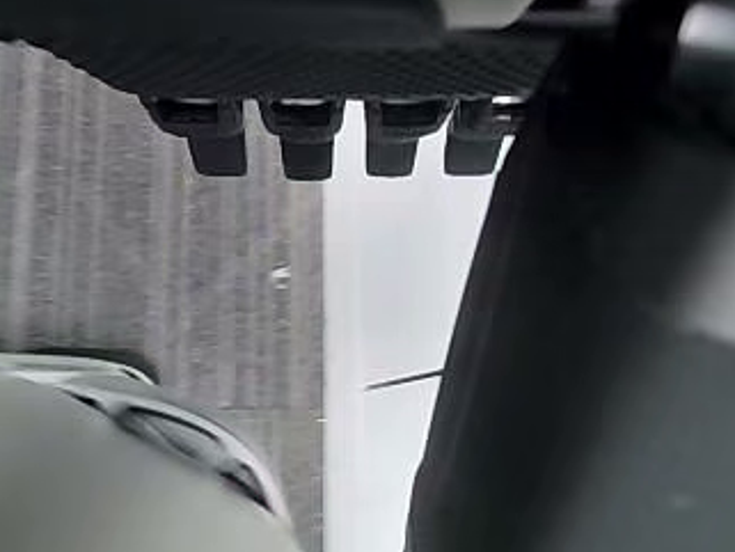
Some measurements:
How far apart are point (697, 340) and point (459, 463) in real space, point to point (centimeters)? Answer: 2.8 centimeters.
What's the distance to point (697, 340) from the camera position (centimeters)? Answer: 4.7 centimeters.
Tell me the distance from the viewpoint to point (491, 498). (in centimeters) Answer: 6.3 centimeters.
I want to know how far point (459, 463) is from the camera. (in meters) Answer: 0.067 meters.
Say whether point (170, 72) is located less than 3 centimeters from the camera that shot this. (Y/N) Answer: N.
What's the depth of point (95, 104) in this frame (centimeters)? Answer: 62.4 centimeters.
